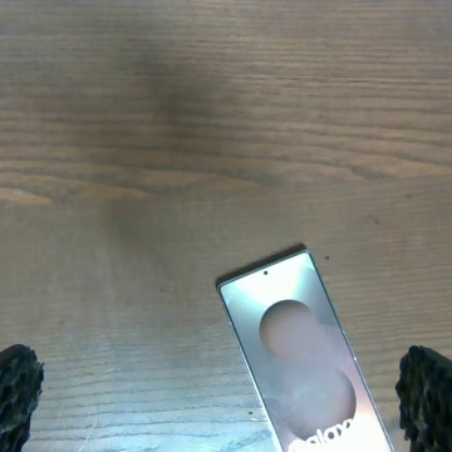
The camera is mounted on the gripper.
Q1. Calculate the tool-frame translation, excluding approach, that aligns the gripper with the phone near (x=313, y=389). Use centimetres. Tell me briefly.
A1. It's 6.6 cm right and 16.4 cm down.

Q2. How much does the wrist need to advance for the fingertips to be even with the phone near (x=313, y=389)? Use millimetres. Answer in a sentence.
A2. Along the gripper's pointing direction, the phone near (x=313, y=389) lies ahead of the fingertips by 142 mm.

